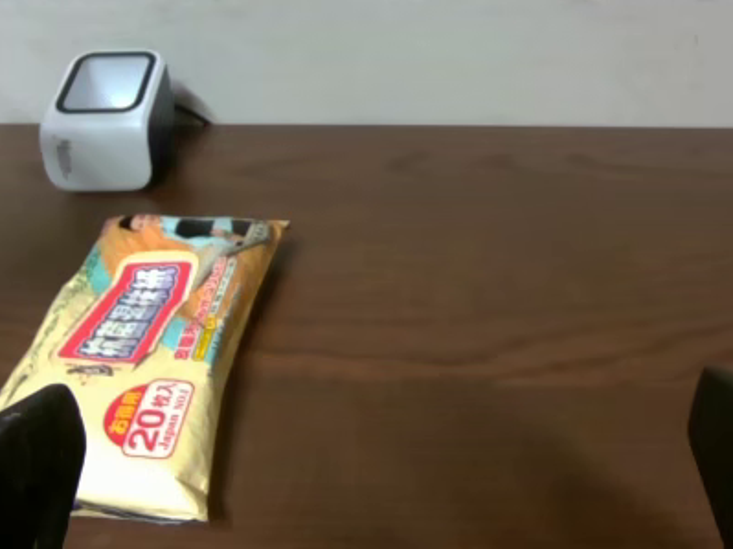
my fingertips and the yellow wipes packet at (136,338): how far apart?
22.8 cm
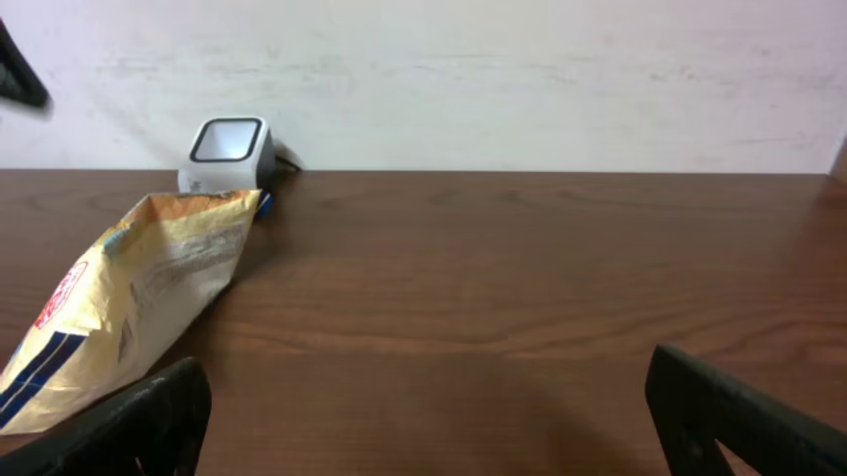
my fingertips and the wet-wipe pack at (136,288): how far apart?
26.4 cm
